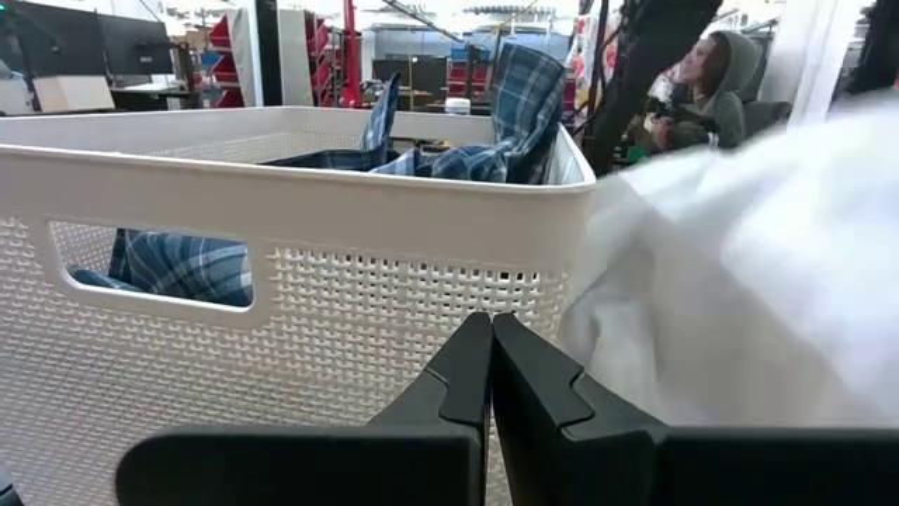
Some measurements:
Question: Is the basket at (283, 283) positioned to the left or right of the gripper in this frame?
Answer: Going by the photo, left.

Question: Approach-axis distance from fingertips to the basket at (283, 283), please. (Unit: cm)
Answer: Something like 3.9 cm.

